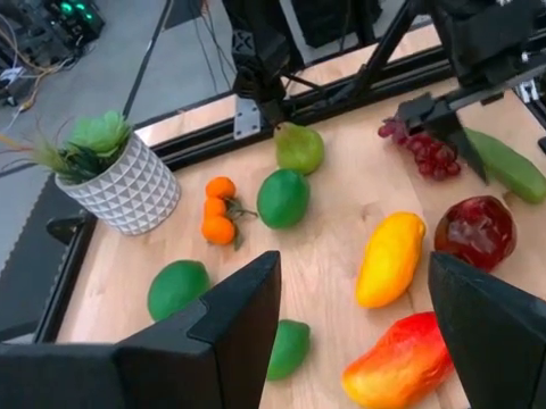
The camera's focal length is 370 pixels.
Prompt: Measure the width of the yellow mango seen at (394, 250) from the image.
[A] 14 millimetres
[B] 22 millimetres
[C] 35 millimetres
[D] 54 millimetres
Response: [D]

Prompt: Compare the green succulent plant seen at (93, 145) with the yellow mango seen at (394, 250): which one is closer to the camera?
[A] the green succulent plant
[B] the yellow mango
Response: [B]

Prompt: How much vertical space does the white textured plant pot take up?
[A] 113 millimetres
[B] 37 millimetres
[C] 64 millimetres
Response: [A]

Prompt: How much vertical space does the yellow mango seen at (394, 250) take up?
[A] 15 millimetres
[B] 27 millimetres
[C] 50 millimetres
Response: [C]

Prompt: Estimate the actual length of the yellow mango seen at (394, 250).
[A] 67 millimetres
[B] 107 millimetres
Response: [B]

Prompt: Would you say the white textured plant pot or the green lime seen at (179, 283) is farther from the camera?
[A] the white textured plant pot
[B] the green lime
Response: [A]

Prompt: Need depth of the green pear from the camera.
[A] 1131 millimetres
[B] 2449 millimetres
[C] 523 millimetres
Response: [C]

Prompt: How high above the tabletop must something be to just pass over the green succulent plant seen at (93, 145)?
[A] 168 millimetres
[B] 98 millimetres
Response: [A]

